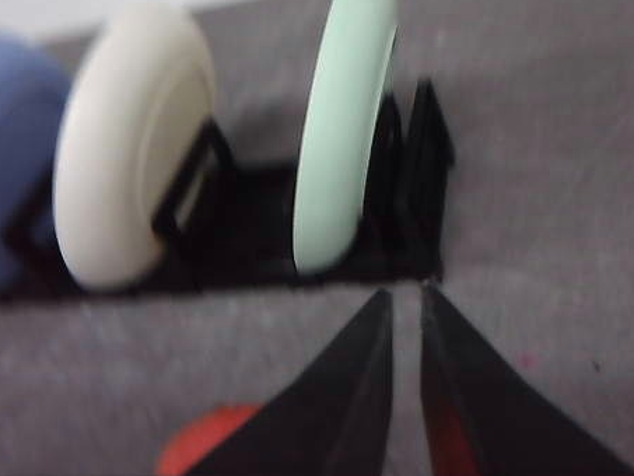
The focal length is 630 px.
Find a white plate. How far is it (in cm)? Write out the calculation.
Location: (143, 95)
Edge pixels: (76, 281), (175, 10)
Size in the image = √((175 - 76)² + (281 - 10)²) = 289 px
Real size ≈ 18.2 cm
Depth = focal length × real size / size in the image = 630 × 18.2 / 289 = 39.7 cm
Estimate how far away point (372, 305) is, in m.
0.116
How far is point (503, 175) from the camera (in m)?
0.458
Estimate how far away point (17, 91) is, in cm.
44.2
